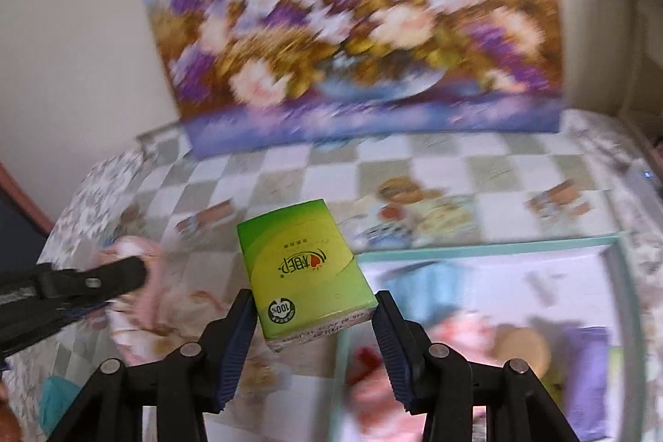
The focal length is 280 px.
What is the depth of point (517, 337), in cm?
16.0
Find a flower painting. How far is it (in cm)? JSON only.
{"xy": [302, 18], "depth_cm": 28.4}
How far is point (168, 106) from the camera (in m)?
0.488
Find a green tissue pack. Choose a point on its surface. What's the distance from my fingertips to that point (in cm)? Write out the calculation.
Where the fingertips would meet: pixel (313, 298), depth: about 12.9 cm
Green tissue pack: pixel (312, 290), depth: about 10.8 cm
Forward = object depth - fingertip depth = 10.8 - 12.9 = -2.1 cm
Right of the fingertips: about -0.1 cm
Down from the fingertips: about -0.9 cm
Total distance = sqrt(forward^2 + right^2 + down^2) = sqrt((-2.1)^2 + (-0.1)^2 + (-0.9)^2) = 2.3 cm
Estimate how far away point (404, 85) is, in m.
0.313
